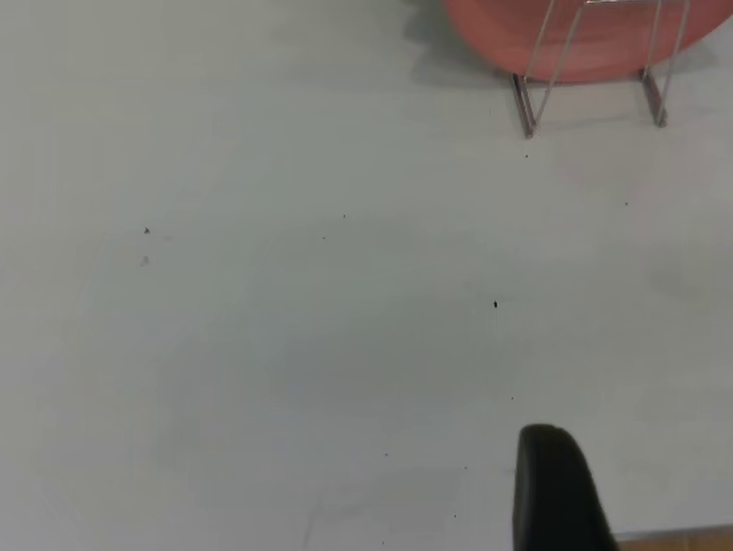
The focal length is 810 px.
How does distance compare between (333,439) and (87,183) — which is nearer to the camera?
(333,439)

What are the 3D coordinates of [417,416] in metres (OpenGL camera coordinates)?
(0.028, -0.077, -0.443)

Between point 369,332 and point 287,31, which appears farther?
point 287,31

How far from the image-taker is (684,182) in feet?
1.666

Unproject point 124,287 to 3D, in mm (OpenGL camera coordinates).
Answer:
(-144, -7, -492)

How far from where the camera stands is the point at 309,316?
18.76 inches

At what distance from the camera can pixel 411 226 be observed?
503mm

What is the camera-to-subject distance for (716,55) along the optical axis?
1.824 ft

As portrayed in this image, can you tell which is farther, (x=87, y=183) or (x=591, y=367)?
(x=87, y=183)

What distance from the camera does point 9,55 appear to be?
0.586m

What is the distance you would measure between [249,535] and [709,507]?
23.4cm

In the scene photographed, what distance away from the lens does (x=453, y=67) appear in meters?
0.563

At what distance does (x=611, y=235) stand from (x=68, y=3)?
0.419 meters

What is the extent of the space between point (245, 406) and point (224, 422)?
0.014 meters

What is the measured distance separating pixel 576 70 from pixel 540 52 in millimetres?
29

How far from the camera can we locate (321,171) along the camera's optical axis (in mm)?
527

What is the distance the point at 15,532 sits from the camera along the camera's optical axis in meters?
0.425
